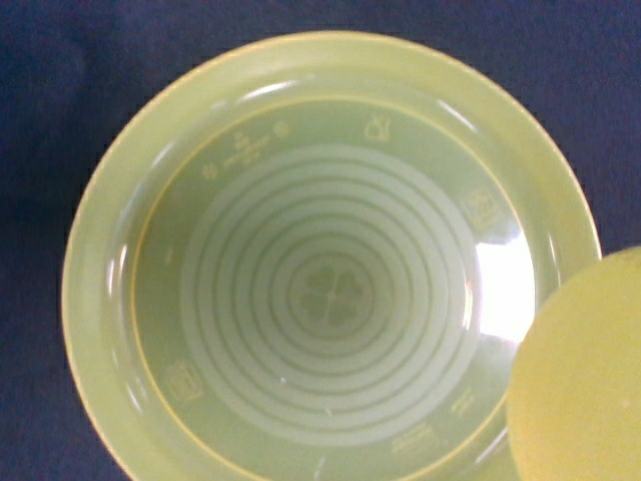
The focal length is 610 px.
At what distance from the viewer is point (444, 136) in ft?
0.738

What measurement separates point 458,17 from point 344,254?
0.098 m

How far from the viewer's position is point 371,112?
22.6 cm

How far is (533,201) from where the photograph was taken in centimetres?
22.1

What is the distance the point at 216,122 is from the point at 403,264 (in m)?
0.086

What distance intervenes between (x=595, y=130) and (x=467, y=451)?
128 millimetres

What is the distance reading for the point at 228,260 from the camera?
22.8 cm

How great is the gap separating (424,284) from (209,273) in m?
0.080

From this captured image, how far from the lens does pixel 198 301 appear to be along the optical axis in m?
0.228

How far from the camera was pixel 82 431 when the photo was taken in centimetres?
23.1

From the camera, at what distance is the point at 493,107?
0.214 m

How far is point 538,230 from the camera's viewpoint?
0.728ft

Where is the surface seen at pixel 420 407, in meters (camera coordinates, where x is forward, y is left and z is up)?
(0.227, -0.037, -0.062)

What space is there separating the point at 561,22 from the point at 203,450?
0.677 ft

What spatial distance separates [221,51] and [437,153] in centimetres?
8.9

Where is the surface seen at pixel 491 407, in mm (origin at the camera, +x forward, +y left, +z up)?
(227, -63, -61)

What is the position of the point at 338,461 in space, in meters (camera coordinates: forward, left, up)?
(0.228, -0.006, -0.082)

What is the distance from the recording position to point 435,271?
226 millimetres
